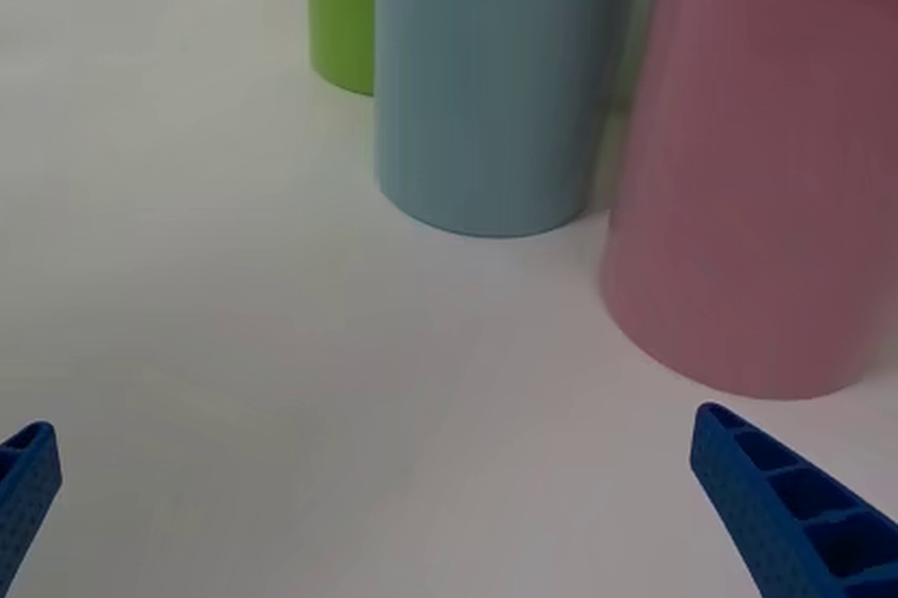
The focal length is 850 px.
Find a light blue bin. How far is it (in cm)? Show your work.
Position in the image: (506, 31)
Opposite edges: (376, 23), (629, 23)
Size in the image = 629 - 376 = 253 px
Physical size: about 14.6 cm
Depth = focal length * physical size / size in the image = 850 * 14.6 / 253 = 49.1 cm
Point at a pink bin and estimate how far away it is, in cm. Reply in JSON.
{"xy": [771, 152], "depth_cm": 35.7}
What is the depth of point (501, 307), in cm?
48.3
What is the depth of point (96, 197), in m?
0.562
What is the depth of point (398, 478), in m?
0.387
